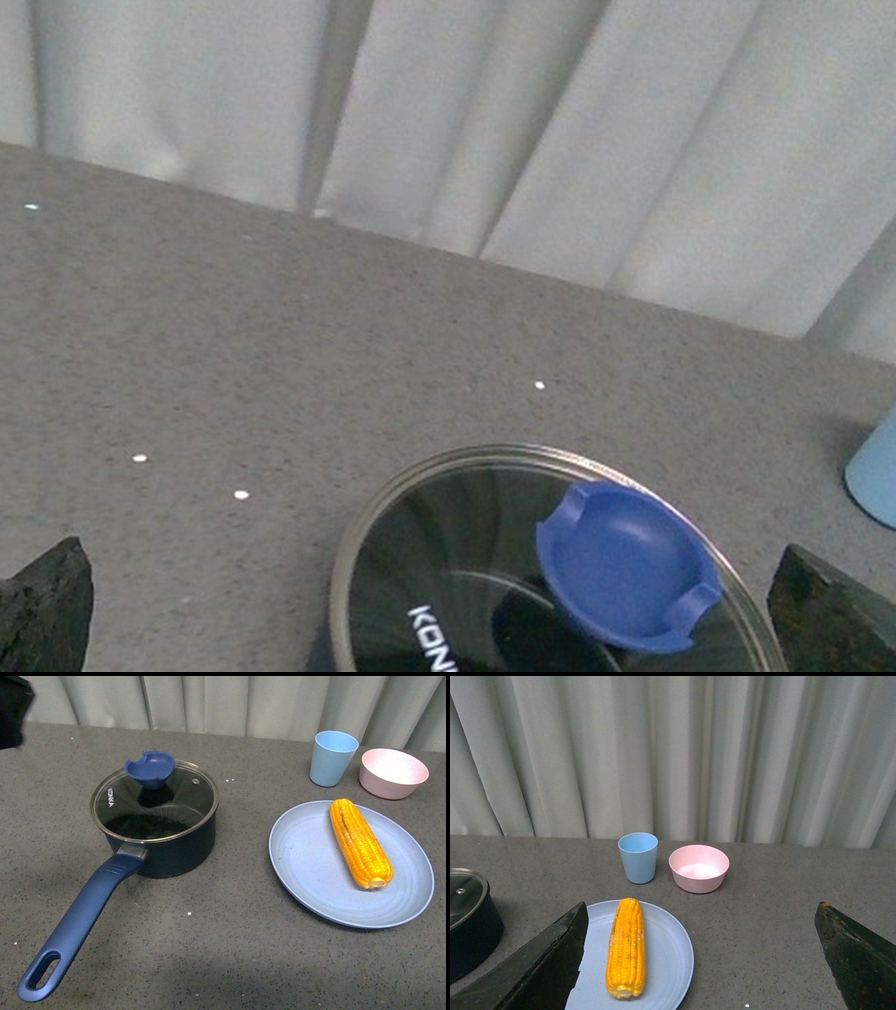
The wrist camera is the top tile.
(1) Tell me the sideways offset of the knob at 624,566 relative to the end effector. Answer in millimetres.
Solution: 78 mm right
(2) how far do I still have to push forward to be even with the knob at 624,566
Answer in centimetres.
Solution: 12.3 cm
